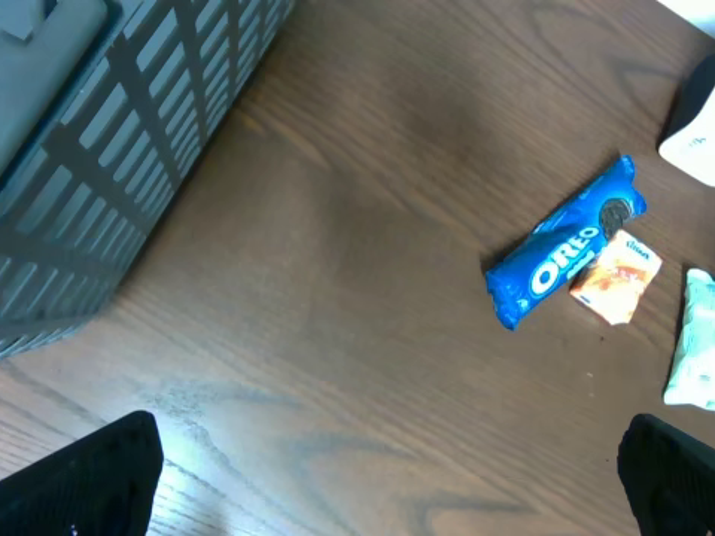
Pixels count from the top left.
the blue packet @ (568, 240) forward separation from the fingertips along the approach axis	0.309 meters.
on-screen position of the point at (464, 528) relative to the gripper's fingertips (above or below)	Below.
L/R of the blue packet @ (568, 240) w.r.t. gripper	Right.
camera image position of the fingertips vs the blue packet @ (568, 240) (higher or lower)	Lower.
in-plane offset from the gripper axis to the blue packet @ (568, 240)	0.154 meters to the right, 0.087 meters down.
